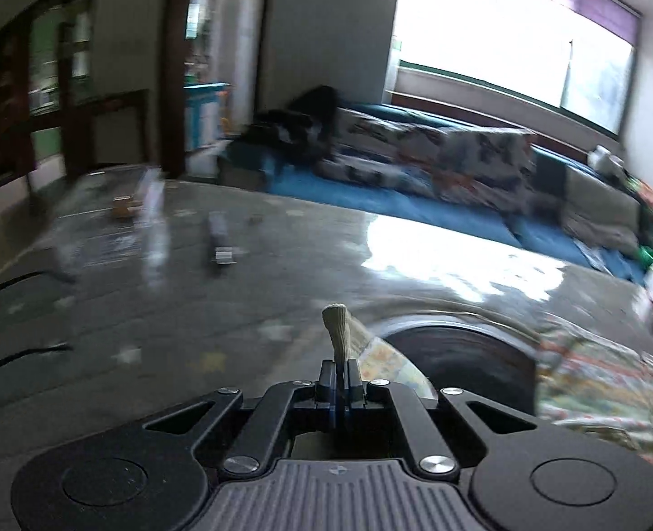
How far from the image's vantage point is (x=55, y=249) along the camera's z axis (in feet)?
0.941

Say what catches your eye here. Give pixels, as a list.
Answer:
- ribbed cuff [339,331]

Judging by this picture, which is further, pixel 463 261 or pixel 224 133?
pixel 224 133

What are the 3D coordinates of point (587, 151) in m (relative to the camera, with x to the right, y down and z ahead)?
(2.083, -0.969, 1.984)

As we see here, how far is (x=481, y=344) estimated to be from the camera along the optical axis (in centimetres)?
28.9

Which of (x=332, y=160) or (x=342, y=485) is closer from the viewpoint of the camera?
(x=342, y=485)

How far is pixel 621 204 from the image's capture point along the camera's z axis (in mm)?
1405

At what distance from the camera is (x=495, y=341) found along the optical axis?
0.964 feet

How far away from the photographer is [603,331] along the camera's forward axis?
0.317 meters

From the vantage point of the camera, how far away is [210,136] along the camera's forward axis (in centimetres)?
323.6

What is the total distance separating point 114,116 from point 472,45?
283.4 centimetres

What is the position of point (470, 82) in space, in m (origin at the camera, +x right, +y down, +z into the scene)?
(1.092, -1.446, 2.154)

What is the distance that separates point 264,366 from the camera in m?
0.247

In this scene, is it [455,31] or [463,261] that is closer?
[463,261]

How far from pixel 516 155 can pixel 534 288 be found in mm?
1516

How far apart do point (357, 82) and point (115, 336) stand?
192.6cm

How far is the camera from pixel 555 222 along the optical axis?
1.599 meters

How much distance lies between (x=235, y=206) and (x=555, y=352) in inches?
18.09
